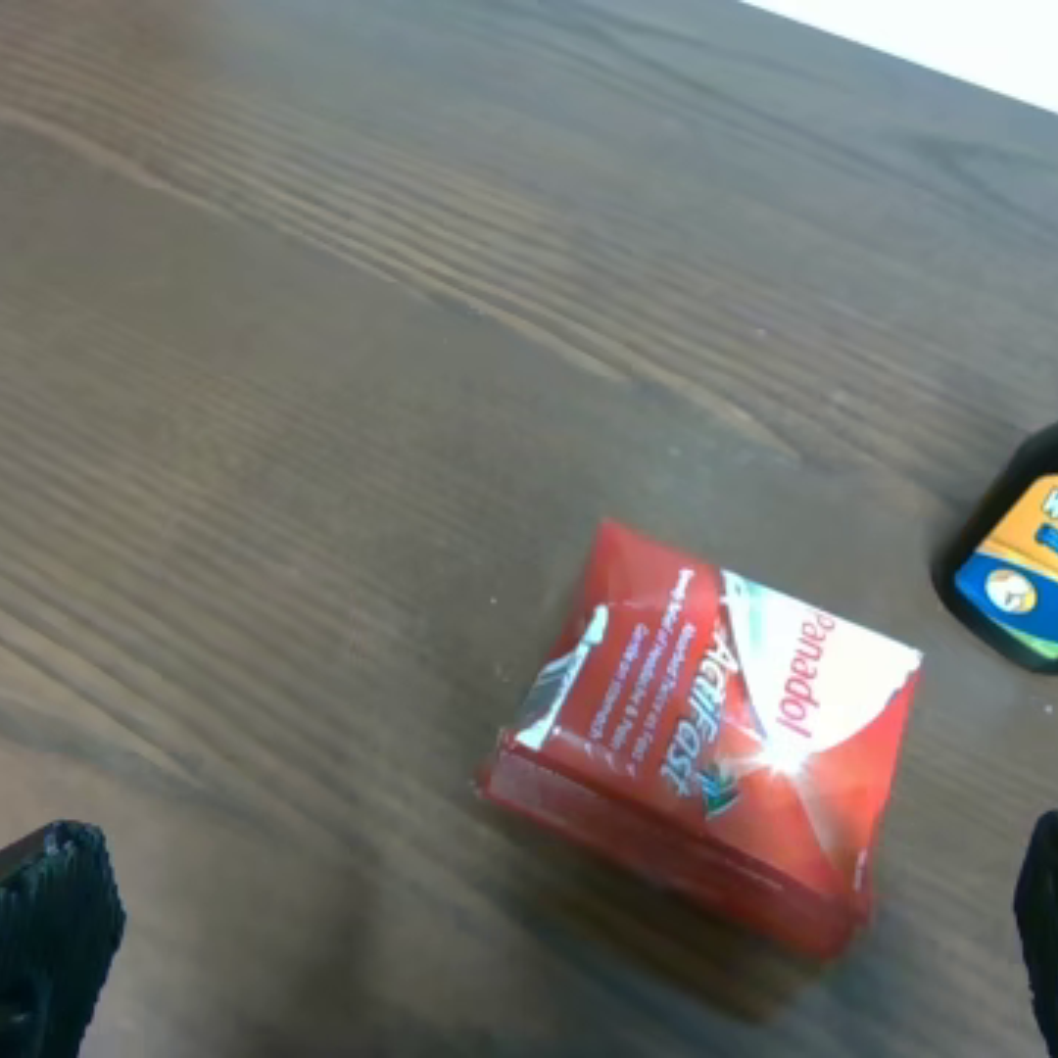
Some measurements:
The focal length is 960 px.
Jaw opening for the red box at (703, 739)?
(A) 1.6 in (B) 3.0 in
B
